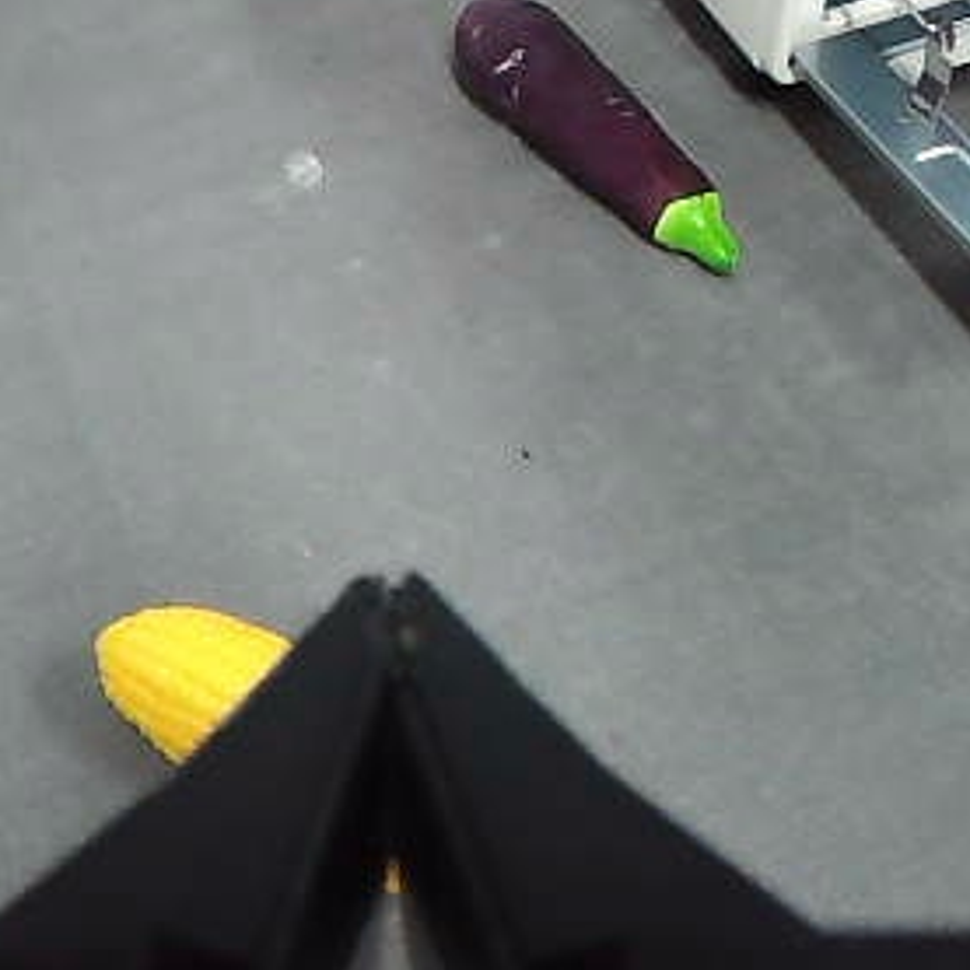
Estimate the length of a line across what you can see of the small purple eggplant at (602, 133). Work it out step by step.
True span ~ 3.8 cm
Endpoints: (565, 171), (635, 101)
Apparent span = sqrt((635 - 565)**2 + (171 - 101)**2) = 99 px
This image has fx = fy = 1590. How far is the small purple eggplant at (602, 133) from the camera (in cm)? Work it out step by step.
Distance = focal length * true span / apparent span = 1590 * 3.8 / 99 = 61.0 cm
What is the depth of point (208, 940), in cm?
7.6
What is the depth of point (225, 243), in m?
0.63
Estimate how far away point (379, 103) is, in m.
0.68
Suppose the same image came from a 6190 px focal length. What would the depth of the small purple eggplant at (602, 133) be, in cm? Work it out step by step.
Distance = focal length * true span / apparent span = 6190 * 3.8 / 99 = 237.6 cm
